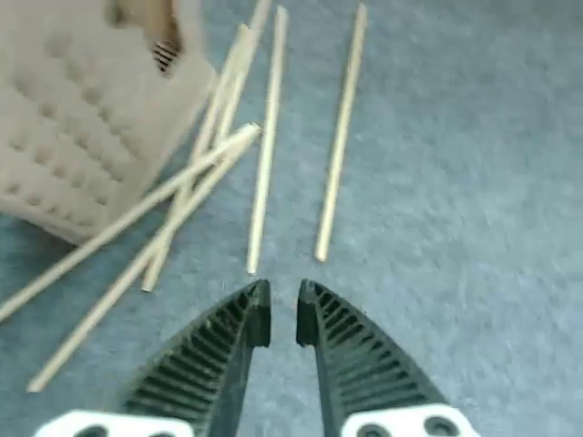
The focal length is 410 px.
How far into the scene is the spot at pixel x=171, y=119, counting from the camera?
25.0cm.

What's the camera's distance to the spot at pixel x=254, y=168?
27.0cm.

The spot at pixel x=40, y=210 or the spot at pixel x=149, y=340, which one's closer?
The spot at pixel x=40, y=210.

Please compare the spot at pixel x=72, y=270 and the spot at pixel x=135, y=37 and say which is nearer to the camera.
The spot at pixel x=135, y=37.

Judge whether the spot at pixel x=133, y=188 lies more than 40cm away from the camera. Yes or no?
No.

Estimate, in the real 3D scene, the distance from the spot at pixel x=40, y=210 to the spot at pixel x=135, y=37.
8.9cm.

